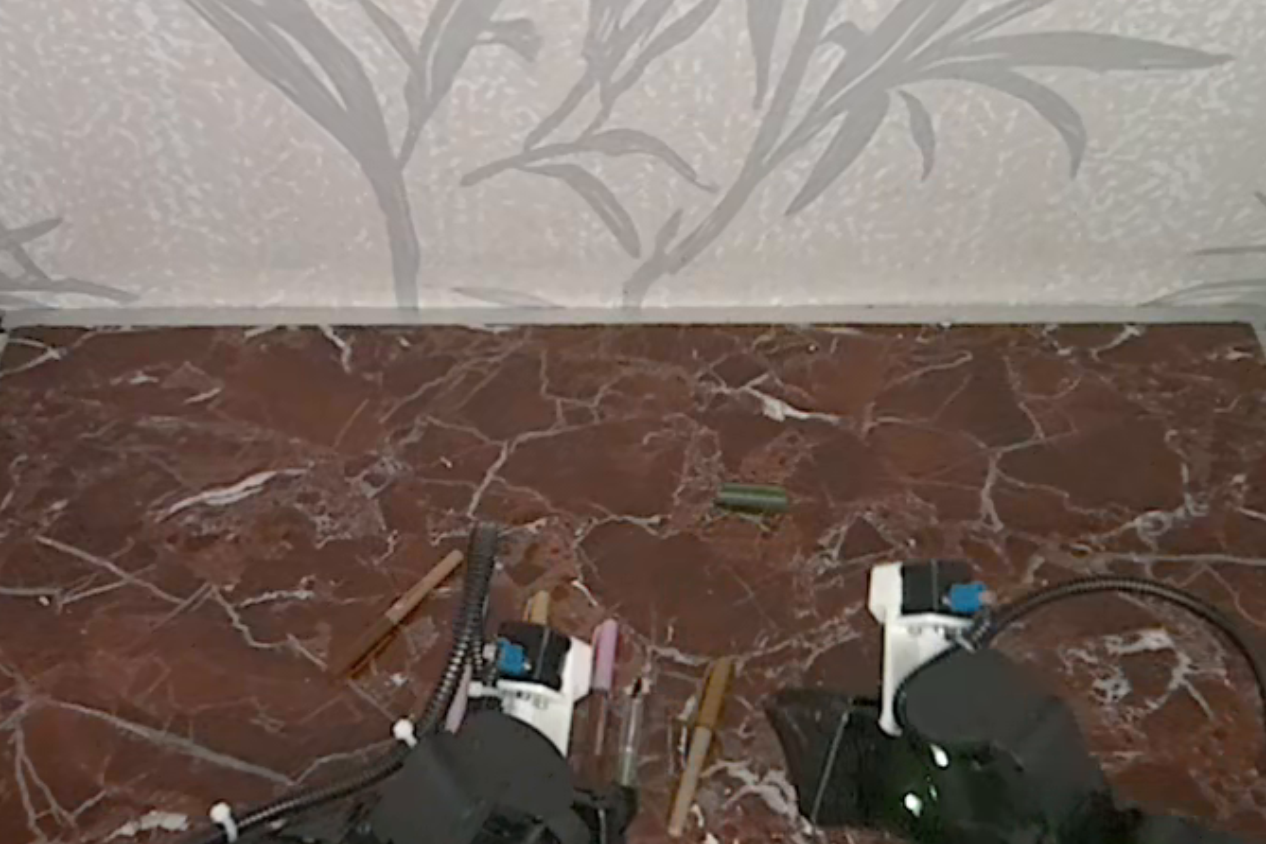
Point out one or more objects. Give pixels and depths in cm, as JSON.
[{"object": "brown pen", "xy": [443, 568], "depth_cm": 107.1}]
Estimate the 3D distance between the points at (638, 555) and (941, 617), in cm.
38.9
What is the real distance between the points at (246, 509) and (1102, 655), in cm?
66.5
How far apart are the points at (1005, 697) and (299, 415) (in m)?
0.718
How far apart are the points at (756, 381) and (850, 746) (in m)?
0.531
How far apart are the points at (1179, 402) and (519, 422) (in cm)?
56.2
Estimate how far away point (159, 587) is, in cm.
106.1
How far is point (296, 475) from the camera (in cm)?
113.1
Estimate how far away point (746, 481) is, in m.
1.130
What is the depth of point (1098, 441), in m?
1.163
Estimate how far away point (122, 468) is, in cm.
113.5
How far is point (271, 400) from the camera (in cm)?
118.9
